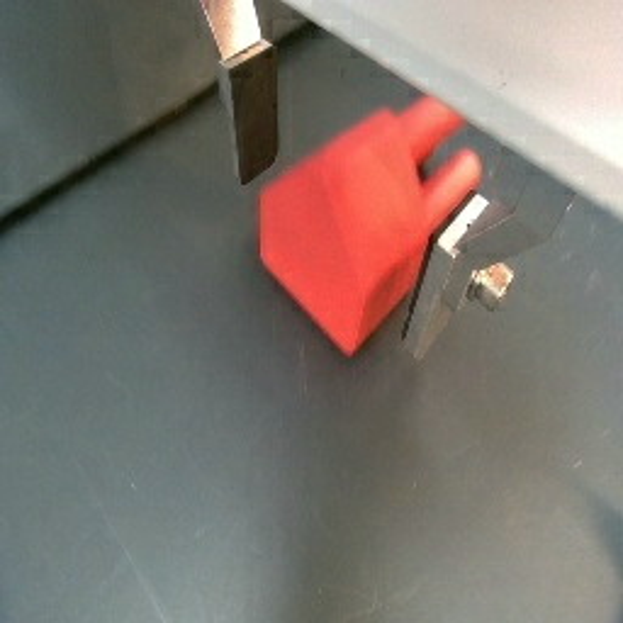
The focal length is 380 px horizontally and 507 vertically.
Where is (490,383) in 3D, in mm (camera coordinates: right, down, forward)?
(71, 20, 144)

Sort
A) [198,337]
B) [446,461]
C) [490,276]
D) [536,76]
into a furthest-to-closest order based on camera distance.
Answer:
[198,337]
[446,461]
[490,276]
[536,76]

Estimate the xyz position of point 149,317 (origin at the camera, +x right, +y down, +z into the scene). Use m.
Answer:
(-0.063, 0.001, 0.155)

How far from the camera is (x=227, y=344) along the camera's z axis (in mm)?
150

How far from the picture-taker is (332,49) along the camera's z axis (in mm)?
260

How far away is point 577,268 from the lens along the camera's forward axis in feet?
0.56

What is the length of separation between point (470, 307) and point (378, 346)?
0.04 meters

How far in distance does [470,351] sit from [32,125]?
0.681 ft

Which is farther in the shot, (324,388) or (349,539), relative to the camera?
(324,388)

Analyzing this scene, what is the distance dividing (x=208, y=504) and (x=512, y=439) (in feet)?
0.35

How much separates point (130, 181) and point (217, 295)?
7.6cm

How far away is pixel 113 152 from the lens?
0.20m

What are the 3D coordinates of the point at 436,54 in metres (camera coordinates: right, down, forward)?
(0.024, -0.036, 0.069)

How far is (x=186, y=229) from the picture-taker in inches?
7.02

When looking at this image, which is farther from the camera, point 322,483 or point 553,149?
point 322,483

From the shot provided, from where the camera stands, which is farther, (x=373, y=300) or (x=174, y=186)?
(x=174, y=186)

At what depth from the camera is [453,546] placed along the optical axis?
0.12 meters

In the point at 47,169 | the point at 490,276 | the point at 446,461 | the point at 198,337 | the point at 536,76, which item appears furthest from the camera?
the point at 47,169

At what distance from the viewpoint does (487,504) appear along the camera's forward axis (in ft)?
0.41

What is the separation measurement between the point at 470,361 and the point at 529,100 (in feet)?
0.33

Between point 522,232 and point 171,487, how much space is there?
0.12 meters

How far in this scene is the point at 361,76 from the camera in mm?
244

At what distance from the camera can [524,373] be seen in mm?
146
